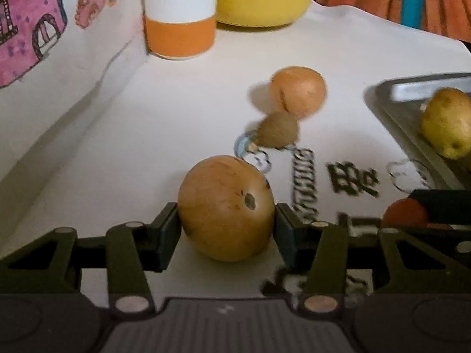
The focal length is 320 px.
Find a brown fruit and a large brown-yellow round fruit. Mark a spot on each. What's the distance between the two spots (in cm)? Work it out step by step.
Brown fruit: at (278, 130), depth ≈ 21.9 cm
Large brown-yellow round fruit: at (224, 197), depth ≈ 13.7 cm
Gap across the image ≈ 4.6 cm
Depth gap = 21.9 − 13.7 = 8.2 cm
Straight-line distance = √(gap across the image² + depth gap²) = √(4.6² + 8.2²) = 9.4 cm
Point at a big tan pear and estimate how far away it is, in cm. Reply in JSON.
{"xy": [449, 119], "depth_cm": 19.8}
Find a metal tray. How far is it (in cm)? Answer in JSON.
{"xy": [400, 99], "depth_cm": 28.2}
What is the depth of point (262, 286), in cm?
14.6
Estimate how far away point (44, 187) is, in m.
0.188
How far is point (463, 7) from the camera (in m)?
0.671
